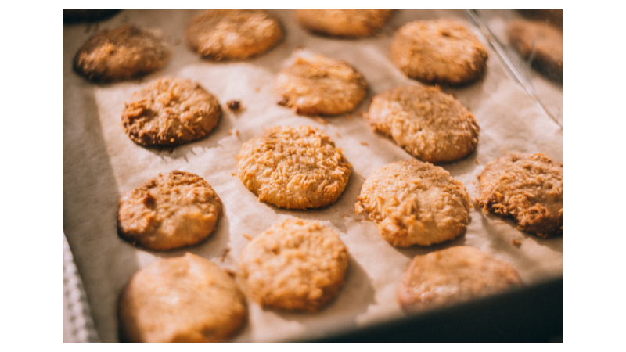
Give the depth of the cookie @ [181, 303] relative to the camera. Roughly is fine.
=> 22 centimetres
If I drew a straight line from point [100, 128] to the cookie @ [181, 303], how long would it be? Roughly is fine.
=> 15 centimetres
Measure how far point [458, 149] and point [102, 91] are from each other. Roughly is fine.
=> 26 centimetres
